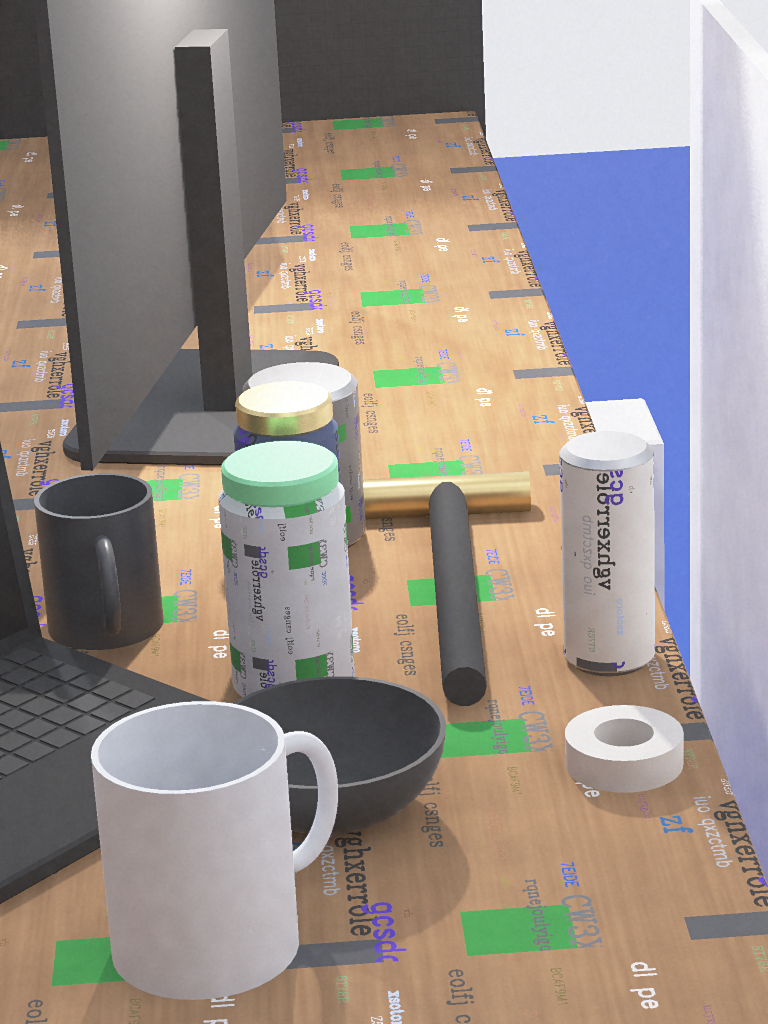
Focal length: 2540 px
Determine whether the can near column 608, row 552 or the mug near column 203, row 845 is closer to the camera.
=> the mug
Determine whether point column 235, row 36 or point column 349, row 168 is closer to the camera.
=> point column 235, row 36
Determine whether point column 500, row 662 or point column 271, row 745 is closer to the camera.
=> point column 271, row 745
Determine whether point column 580, row 513 or point column 27, row 67 is closer to the camera.
=> point column 580, row 513
